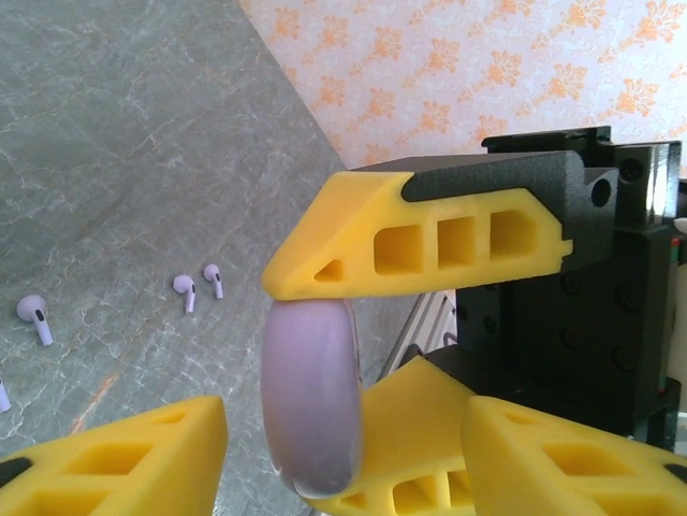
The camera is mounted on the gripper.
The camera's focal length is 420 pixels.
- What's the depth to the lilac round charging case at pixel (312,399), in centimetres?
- Depth: 7.9 centimetres.
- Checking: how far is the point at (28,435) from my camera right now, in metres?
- 0.239 metres or so.
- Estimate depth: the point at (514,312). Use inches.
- Its depth is about 5.4 inches.
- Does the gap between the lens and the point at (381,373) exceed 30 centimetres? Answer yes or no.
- yes
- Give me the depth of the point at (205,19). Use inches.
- Its depth is about 23.3 inches.
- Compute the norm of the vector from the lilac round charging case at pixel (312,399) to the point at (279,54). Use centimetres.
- roughly 79.2 centimetres
